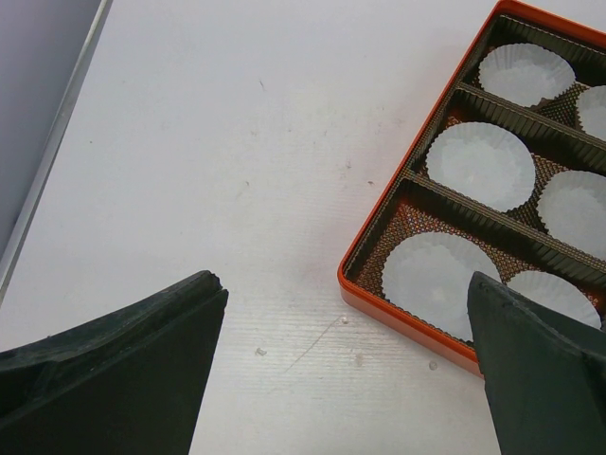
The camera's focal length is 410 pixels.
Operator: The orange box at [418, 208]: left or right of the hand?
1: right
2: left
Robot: 1
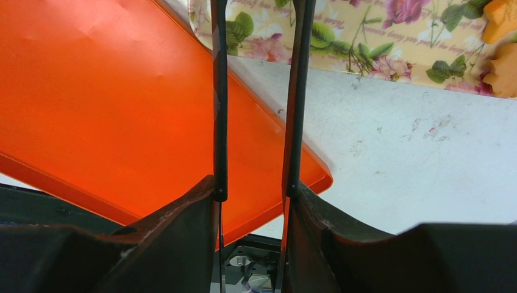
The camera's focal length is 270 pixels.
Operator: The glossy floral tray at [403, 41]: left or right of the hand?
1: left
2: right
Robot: 2
